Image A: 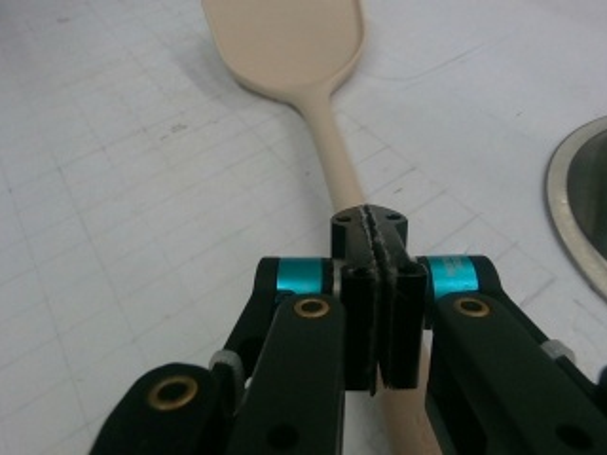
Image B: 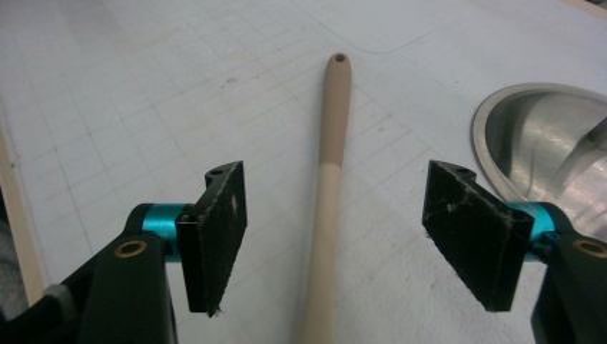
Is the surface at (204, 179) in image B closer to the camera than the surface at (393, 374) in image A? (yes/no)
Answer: no
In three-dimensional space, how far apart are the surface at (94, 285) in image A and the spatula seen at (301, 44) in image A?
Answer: approx. 17.5 centimetres
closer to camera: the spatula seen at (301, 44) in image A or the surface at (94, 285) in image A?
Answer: the surface at (94, 285) in image A
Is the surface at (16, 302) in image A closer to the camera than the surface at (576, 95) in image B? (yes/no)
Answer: yes
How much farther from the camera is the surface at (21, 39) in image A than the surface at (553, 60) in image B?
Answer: 4.5 centimetres
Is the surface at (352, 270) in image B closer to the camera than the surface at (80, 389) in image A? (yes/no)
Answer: no
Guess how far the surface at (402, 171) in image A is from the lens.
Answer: approx. 19.7 centimetres
